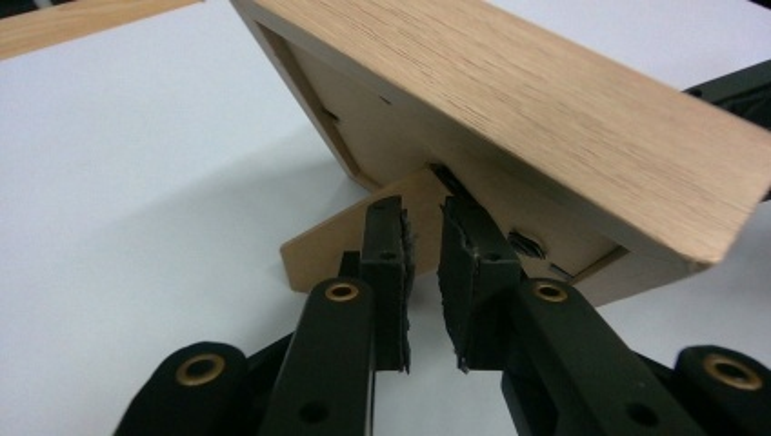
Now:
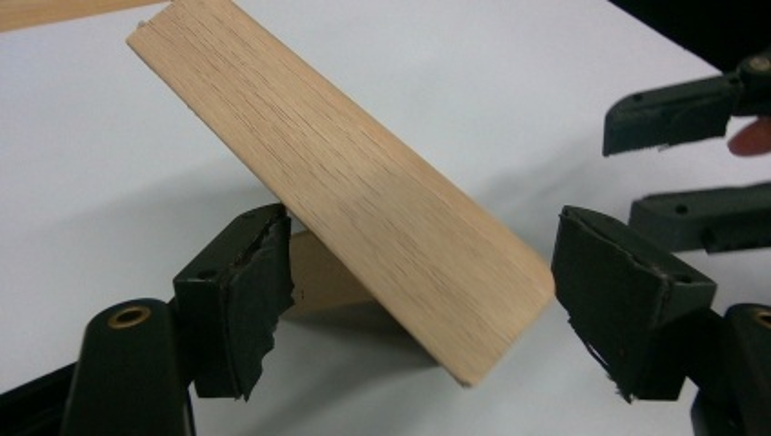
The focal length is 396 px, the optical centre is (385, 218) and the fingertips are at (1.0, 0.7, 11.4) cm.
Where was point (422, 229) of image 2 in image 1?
[606, 109]
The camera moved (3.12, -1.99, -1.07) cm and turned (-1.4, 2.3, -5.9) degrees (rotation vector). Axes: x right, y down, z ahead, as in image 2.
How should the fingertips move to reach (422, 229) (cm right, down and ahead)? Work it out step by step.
In image 1: (606, 109)
Lens distortion: small
Without the rotation = (606, 109) rotated by (1.4, -2.3, 5.9) degrees = (597, 123)
Shift in x = 597 - 422 = 175 px
Pixels from centre = 597 - 385 = 212 px
Depth = (focal length * move right - pixels from centre * move ahead) / shift = (396 * 3.12 - 212 * (-1.07)) / 175 = (1235.52 - (-226.84)) / 175 = 1462.36 / 175 = 8.4 cm
Right of the camera = (x - centre x) * depth / focal length = (422 - 385) * 8.4 / 396 = 0.8 cm
Down from the camera = (y - centre y) * depth / focal length = (229 - 218) * 8.4 / 396 = 0.2 cm
From the fingertips = (right, down, depth) - fingertips = (0.8, 0.2, 8.4) - (1.0, 0.7, 11.4) = (-0.2, -0.5, -3.0) cm
Between the fingers? maybe
